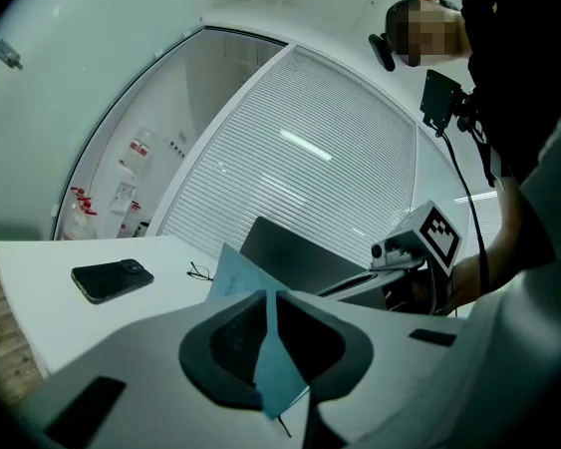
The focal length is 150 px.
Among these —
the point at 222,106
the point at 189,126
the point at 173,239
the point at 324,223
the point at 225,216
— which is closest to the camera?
the point at 173,239

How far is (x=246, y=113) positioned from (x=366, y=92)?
99.6 cm

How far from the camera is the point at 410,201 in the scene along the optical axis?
847mm

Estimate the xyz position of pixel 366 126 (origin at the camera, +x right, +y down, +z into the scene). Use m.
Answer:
(0.582, -0.645, 0.816)

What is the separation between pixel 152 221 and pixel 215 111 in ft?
8.691

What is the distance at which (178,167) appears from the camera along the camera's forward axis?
6.713 ft

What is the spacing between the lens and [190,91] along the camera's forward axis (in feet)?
4.423

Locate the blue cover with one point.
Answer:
(238, 274)

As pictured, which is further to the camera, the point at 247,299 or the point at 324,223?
the point at 324,223

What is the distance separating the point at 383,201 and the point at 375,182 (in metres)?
0.123

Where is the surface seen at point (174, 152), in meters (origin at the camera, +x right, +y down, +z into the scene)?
(-1.541, -1.046, 1.758)

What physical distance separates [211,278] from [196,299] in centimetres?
12.8

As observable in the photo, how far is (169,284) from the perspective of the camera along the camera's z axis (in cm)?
26.4

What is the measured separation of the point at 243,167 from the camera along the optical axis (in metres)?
0.660

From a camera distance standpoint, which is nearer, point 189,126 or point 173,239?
point 173,239

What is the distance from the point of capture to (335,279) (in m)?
0.659

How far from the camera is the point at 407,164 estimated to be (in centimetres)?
87.6

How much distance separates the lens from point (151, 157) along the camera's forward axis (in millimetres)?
1378
